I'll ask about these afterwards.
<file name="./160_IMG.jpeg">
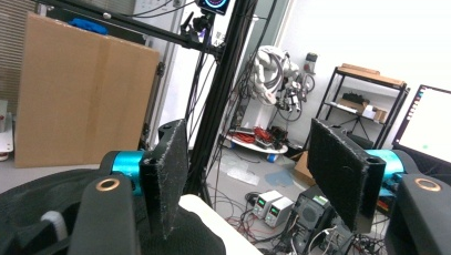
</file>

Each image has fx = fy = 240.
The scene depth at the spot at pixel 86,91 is 148 centimeters.
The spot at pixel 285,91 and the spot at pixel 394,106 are 113 centimeters apart.
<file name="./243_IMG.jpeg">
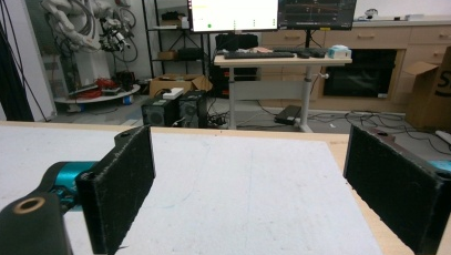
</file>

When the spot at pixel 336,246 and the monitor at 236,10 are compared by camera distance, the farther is the monitor at 236,10.
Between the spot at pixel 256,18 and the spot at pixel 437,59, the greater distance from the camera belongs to the spot at pixel 437,59.
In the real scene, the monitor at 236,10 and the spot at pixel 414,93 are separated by 171 centimeters, point to point.
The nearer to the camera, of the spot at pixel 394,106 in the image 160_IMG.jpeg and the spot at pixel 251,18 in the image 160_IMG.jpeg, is the spot at pixel 251,18 in the image 160_IMG.jpeg.
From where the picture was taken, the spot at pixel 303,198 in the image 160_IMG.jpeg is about 143 centimeters away.
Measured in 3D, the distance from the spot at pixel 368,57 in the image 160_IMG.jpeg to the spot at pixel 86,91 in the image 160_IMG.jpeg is 295 centimeters.
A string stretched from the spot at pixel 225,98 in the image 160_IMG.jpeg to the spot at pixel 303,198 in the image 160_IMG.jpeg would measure 75 centimeters.
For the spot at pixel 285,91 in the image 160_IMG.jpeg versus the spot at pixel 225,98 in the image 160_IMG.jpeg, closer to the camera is the spot at pixel 225,98 in the image 160_IMG.jpeg.
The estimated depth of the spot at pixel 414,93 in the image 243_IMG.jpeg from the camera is 209 centimeters.
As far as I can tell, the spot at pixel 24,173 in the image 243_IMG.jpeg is 35 centimeters from the camera.
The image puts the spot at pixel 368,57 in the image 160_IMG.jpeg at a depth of 283 centimeters.
